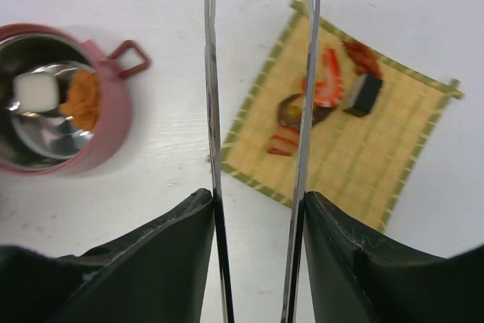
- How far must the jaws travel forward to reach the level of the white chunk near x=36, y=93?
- roughly 0.171 m
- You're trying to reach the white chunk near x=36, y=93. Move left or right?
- left
